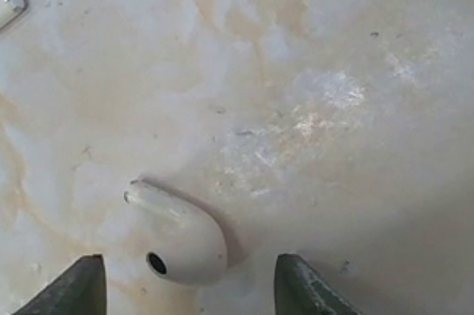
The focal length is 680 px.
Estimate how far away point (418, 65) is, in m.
0.13
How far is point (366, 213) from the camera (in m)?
0.14
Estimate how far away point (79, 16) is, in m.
0.17
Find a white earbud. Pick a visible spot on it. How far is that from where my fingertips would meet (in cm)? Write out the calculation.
Where the fingertips would meet: at (190, 272), depth: about 14.9 cm
White earbud: at (187, 243), depth: about 16.0 cm
Ahead = object depth - fingertip depth = 16.0 - 14.9 = 1.1 cm
Right of the fingertips: about -0.1 cm
Down from the fingertips: about -0.5 cm
Distance = sqrt(ahead^2 + right^2 + down^2) = sqrt(1.1^2 + (-0.1)^2 + (-0.5)^2) = 1.2 cm
